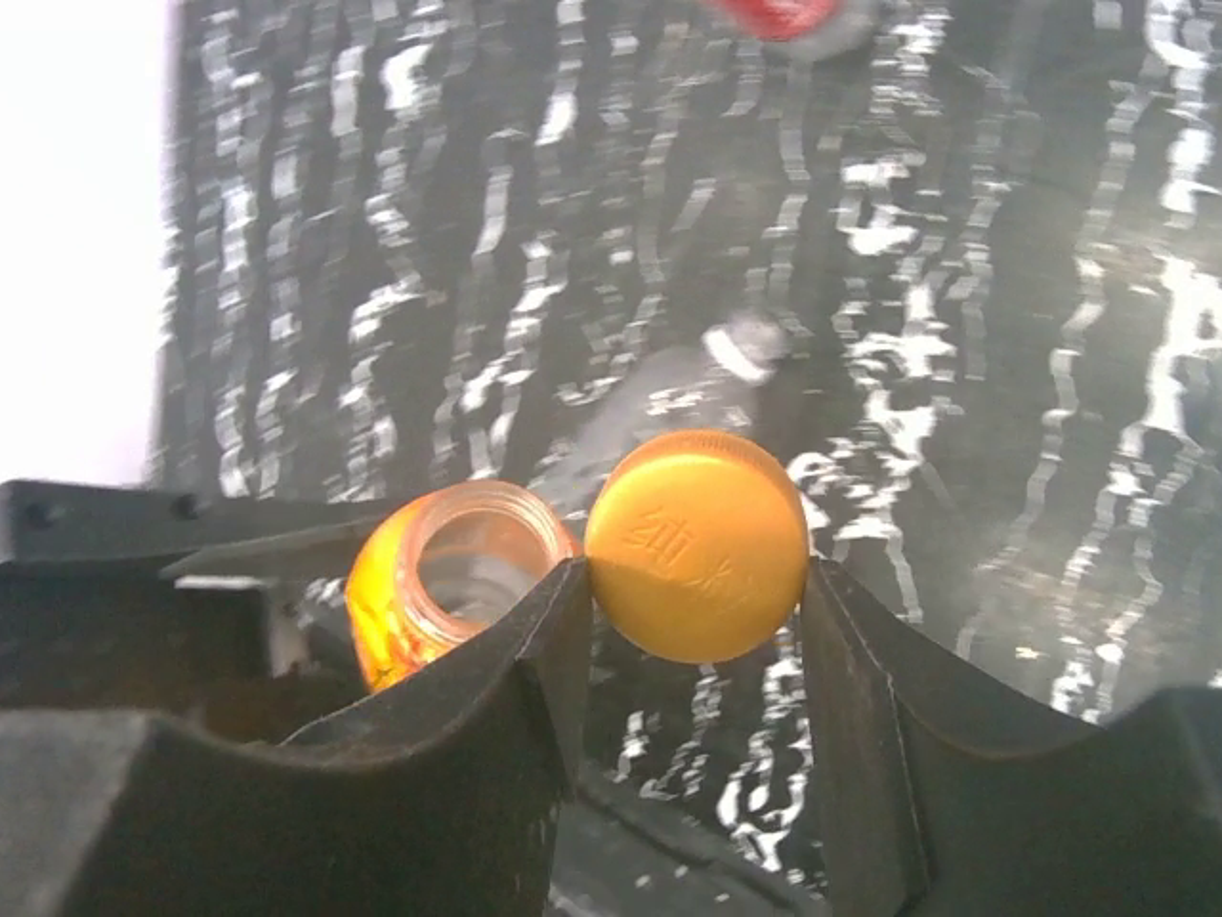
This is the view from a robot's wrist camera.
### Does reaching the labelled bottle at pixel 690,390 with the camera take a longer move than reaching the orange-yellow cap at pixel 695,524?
yes

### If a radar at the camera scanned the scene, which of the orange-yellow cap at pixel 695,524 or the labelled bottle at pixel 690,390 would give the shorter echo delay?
the orange-yellow cap

